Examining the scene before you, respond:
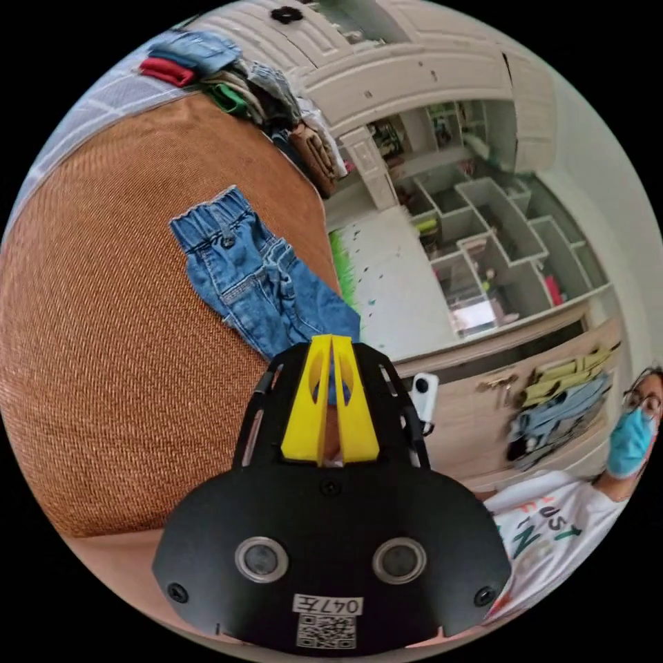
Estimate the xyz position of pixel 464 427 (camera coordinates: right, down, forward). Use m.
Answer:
(0.838, 0.572, 0.986)

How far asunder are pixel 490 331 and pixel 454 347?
30.2 centimetres

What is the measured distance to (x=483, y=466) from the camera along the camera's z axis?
97.3cm

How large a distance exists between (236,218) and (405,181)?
244.7 centimetres

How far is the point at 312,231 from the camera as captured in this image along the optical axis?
1.847ft

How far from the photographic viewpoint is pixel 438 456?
1.08 metres

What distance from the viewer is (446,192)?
5.962 ft

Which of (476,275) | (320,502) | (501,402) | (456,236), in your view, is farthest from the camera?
(456,236)

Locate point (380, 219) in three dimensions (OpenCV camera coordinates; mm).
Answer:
(489, -1202, 1754)

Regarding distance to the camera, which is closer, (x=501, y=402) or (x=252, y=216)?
(x=252, y=216)

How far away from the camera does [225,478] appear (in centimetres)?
4.5

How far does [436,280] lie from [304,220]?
1263 mm

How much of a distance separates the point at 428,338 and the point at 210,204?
145.8 cm

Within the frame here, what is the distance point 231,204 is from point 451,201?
8.691 ft

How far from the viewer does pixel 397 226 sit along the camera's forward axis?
1.65 metres

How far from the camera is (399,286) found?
153.4 centimetres

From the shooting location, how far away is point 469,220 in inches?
56.16

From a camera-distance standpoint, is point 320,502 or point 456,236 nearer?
point 320,502

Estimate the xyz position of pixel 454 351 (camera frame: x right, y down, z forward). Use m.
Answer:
(0.965, 0.117, 1.355)

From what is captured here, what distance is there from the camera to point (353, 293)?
5.680 ft

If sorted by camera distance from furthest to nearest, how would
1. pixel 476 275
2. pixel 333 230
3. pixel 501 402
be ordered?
pixel 333 230 → pixel 476 275 → pixel 501 402

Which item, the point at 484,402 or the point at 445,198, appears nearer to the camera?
the point at 484,402

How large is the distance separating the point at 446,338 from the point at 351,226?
149.9 centimetres
